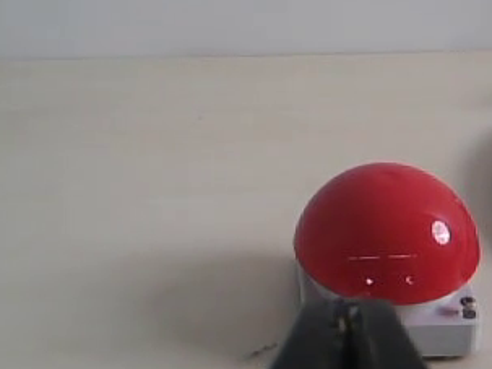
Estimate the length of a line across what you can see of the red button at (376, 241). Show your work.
Actual size ≈ 8.2 cm
Opposite edges: (304, 209), (470, 284)
Size in the image = √((470 - 304)² + (284 - 209)²) = 182 px
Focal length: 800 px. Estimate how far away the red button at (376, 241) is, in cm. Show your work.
Depth = focal length · actual size / size in the image = 800 · 8.2 / 182 = 36.0 cm
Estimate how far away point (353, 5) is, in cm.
67.1
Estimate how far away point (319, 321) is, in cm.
10.7
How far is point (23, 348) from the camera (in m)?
0.383
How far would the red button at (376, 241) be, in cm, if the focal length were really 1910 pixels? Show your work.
Depth = focal length · actual size / size in the image = 1910 · 8.2 / 182 = 86.1 cm
